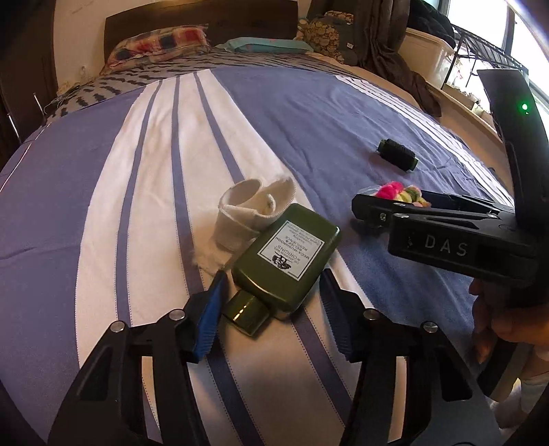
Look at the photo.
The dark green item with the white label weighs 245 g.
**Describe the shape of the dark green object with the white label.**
boxy with rounded corners

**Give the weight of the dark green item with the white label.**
245 g

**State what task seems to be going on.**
picking up items from a bed

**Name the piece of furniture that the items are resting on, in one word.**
bed

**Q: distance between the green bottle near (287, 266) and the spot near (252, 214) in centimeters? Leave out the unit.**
3.3

